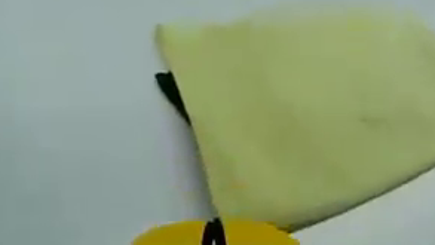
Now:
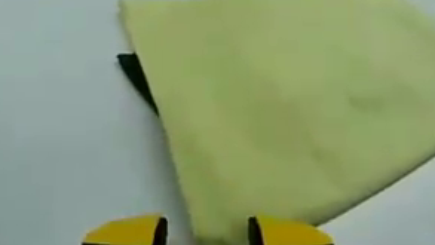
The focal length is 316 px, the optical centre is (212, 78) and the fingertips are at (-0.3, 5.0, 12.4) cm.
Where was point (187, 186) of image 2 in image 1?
[218, 193]
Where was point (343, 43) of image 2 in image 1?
[359, 65]
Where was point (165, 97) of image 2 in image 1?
[198, 114]
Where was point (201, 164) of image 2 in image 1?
[228, 173]
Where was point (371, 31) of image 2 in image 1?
[386, 54]
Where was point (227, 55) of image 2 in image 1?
[253, 77]
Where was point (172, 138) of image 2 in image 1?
[205, 152]
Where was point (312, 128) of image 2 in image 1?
[326, 142]
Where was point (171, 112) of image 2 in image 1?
[204, 128]
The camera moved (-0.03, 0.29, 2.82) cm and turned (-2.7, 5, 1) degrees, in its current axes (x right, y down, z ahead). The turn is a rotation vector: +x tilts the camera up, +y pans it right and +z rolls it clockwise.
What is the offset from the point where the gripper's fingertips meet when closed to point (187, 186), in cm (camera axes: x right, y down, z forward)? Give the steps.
Same point in image 1: (218, 193)
Lens distortion: small
Corrected for the turn = (218, 193) rotated by (2.7, -5, -1) degrees = (192, 177)
Parallax in y = 177 − 186 = -9 px, too small to triangulate
Depth ≈ 14.5 cm
Right of the camera ≈ -1.2 cm
Down from the camera ≈ 5.2 cm
From the fingertips = (right, down, depth) − fingertips = (-1.2, 5.2, 14.5) − (-0.3, 5.0, 12.4) = (-0.9, 0.2, 2.1) cm
Between the fingers? no
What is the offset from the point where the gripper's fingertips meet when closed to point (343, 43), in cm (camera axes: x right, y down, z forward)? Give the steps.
Same point in image 1: (359, 65)
Lens distortion: too large to triangulate
Depth ≈ 25.6 cm
Right of the camera ≈ 11.4 cm
Down from the camera ≈ -3.0 cm
From the fingertips = (right, down, depth) − fingertips = (11.4, -3.0, 25.6) − (-0.3, 5.0, 12.4) = (11.7, -8.0, 13.2) cm
Between the fingers? no
